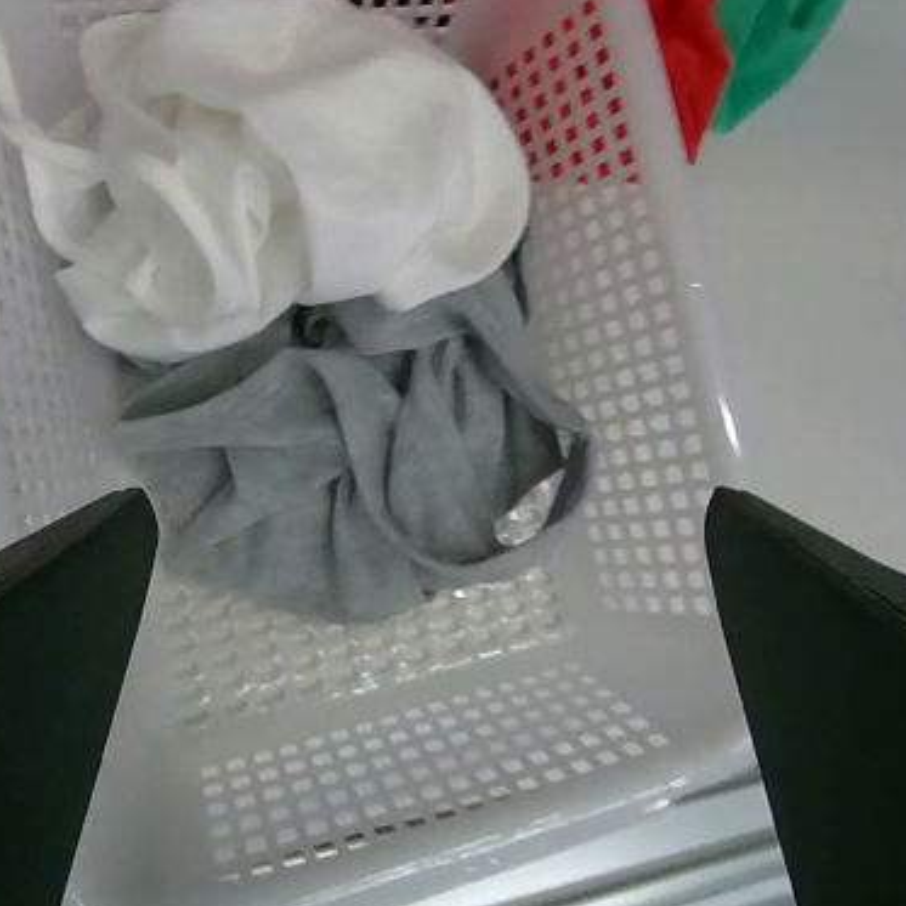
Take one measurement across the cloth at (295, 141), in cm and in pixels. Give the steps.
True span ~ 17.5 cm
Edge pixels: (32, 202), (489, 98)
Span in pixels = sqrt((489 - 32)**2 + (202 - 98)**2) = 469 px
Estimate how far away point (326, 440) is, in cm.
36.4
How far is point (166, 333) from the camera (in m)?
0.346
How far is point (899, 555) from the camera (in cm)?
48.9
